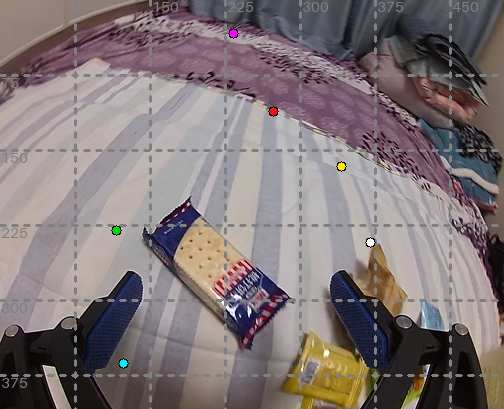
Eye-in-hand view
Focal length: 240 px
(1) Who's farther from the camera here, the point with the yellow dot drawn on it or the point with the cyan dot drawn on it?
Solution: point with the yellow dot drawn on it
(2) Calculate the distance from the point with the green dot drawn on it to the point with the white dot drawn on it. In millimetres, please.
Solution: 280
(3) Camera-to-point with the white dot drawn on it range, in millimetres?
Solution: 264
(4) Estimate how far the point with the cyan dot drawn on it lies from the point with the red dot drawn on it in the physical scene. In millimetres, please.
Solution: 522
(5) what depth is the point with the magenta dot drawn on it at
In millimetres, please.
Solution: 831
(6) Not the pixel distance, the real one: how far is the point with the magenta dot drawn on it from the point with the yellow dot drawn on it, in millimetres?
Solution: 830
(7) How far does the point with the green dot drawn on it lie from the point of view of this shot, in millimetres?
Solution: 177
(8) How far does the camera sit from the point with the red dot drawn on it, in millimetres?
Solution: 503
